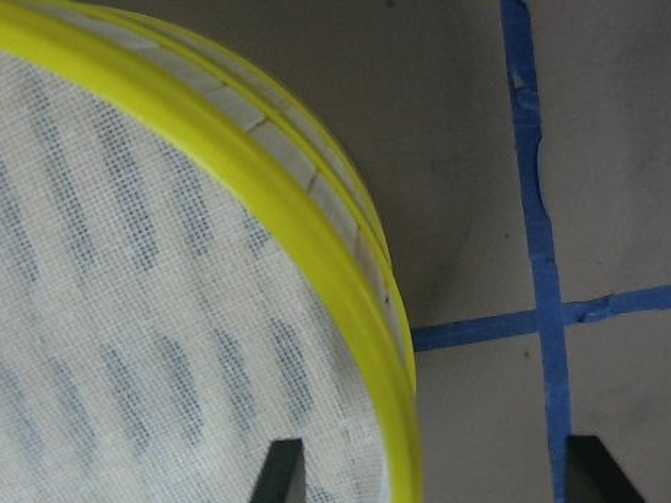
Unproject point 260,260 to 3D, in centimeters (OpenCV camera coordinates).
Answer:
(-1.7, 0.2, 15.8)

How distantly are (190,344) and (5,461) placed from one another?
0.194ft

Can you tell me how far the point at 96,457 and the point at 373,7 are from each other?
0.531 ft

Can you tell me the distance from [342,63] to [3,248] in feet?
0.41

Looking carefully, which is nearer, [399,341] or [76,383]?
[399,341]

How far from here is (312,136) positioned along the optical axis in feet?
0.69

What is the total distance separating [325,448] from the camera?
172mm

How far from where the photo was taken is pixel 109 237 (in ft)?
0.53

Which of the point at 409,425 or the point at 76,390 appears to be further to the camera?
the point at 76,390

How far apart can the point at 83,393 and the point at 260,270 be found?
0.06 metres

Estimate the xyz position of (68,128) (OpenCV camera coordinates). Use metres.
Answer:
(-0.059, -0.027, 0.152)

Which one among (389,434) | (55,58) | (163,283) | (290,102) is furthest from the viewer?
(290,102)

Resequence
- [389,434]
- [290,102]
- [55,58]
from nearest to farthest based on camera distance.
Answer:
[55,58]
[389,434]
[290,102]

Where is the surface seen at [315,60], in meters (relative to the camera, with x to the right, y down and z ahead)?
(-0.007, -0.066, 0.232)

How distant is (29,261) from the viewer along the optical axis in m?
0.16

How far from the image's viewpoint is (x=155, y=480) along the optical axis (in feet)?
0.59

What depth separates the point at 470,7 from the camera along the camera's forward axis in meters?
0.23

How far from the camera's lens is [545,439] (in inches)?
10.75

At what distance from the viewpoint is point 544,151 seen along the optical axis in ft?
0.78

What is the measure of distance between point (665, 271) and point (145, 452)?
0.20m

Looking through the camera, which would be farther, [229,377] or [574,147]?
[574,147]

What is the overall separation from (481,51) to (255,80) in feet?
0.26

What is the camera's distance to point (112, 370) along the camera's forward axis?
0.564 feet
